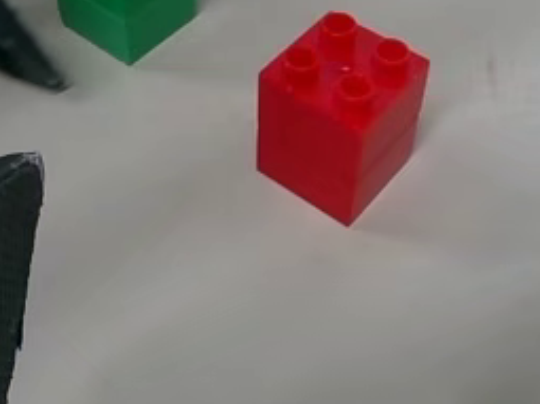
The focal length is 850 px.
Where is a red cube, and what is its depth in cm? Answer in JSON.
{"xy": [342, 94], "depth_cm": 18.8}
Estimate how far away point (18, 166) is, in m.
0.09
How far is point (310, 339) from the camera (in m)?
0.19
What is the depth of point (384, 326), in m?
0.19
